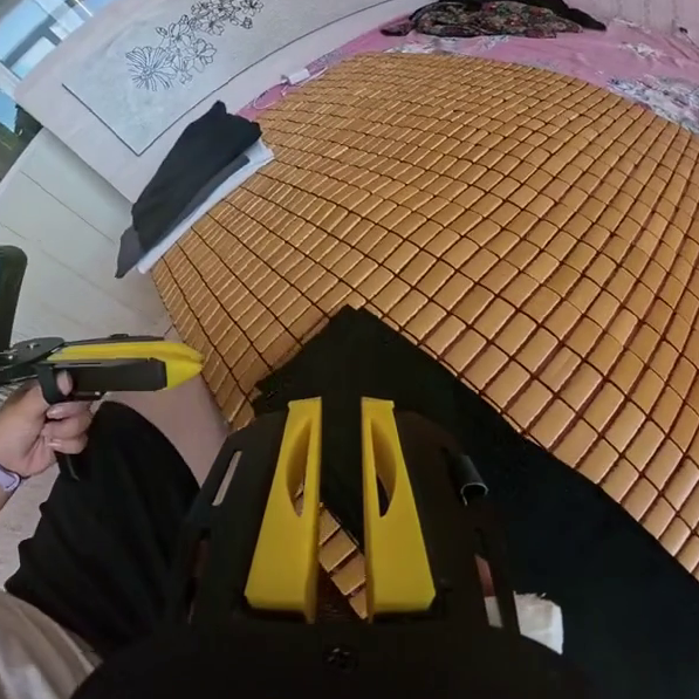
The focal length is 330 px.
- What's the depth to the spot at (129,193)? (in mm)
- 728mm
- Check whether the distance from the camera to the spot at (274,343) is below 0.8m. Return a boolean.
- true
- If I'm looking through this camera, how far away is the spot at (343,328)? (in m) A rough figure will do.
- 0.31m
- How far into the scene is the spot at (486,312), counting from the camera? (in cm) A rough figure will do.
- 27cm
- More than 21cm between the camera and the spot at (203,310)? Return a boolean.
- true
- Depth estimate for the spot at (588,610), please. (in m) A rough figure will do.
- 0.14m
